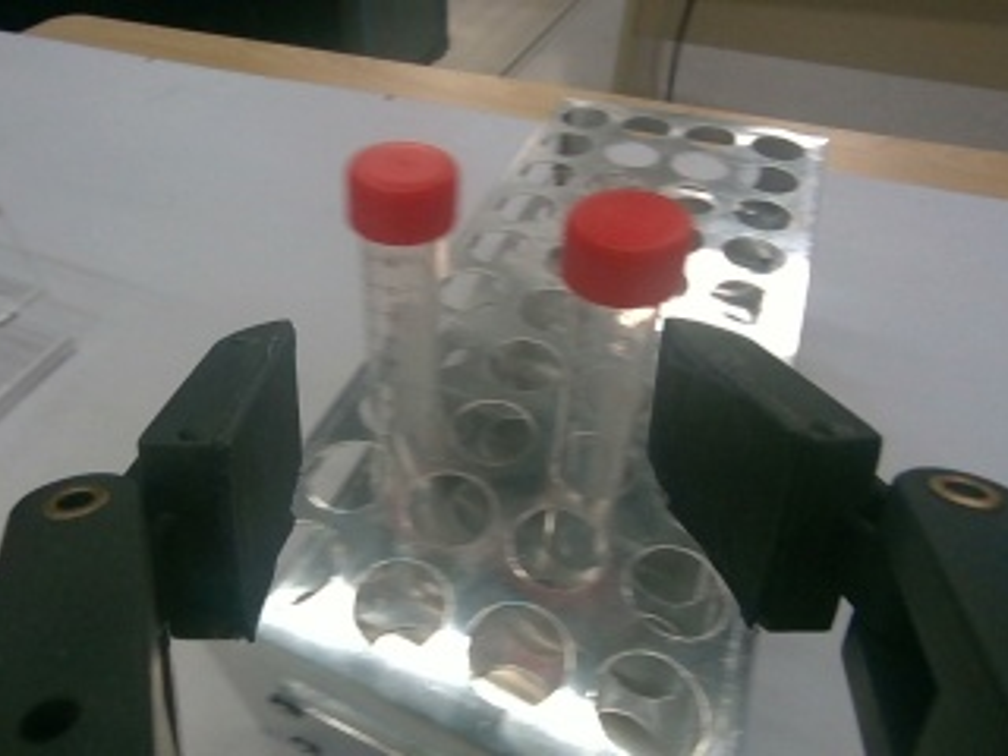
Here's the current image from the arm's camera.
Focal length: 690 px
I'd like the distance from the camera to the red cap seen at (401, 171). Give it in cm. approx. 12.4 cm
How wide should I open the fingers to get around the red cap seen at (401, 171), in cm? approx. 1.9 cm
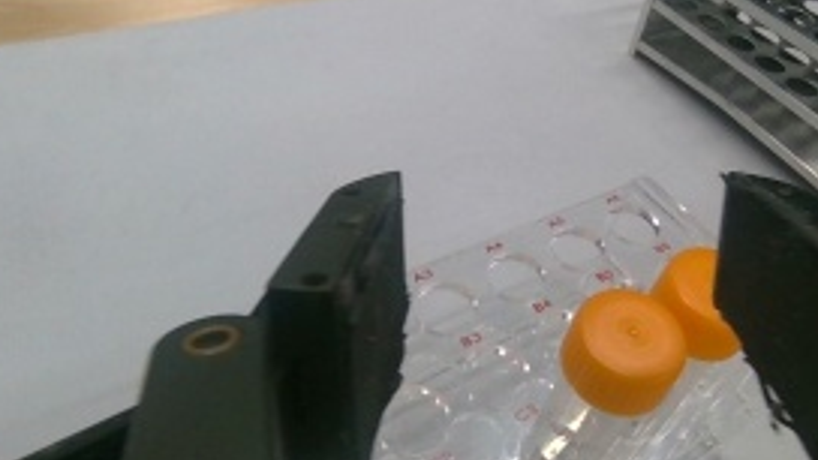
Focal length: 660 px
I'd like the distance from the camera to the orange cap seen at (621, 356). Give it in cm. approx. 11.1 cm
How wide should I open the fingers to get around the orange cap seen at (621, 356), in cm? approx. 2.1 cm
